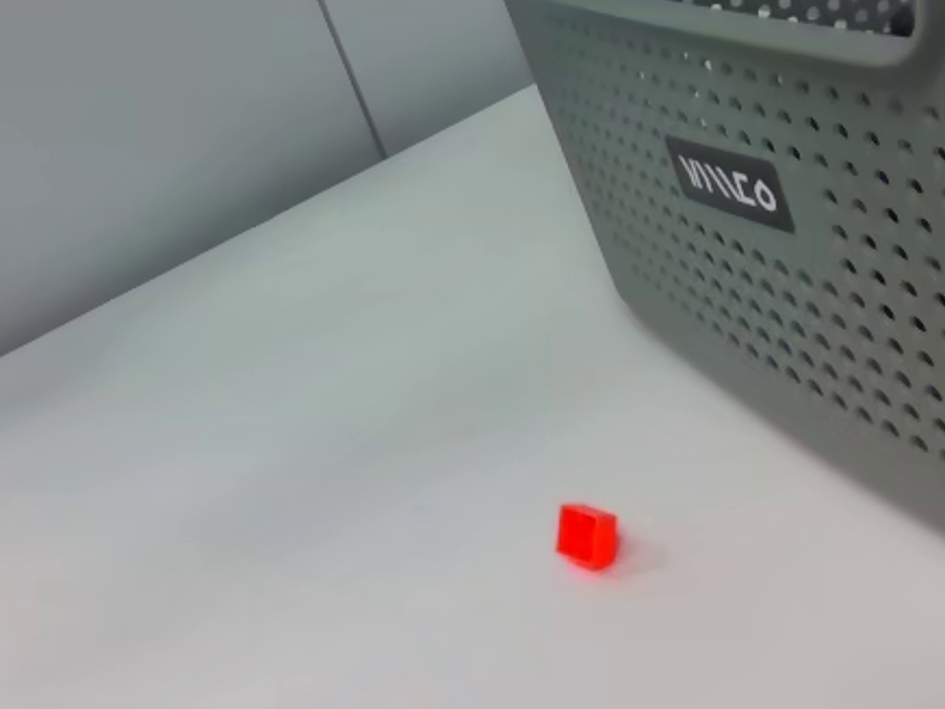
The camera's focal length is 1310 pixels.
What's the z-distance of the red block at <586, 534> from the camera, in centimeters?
The camera is 41.8cm from the red block at <586, 534>.
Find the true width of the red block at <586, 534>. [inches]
0.8in
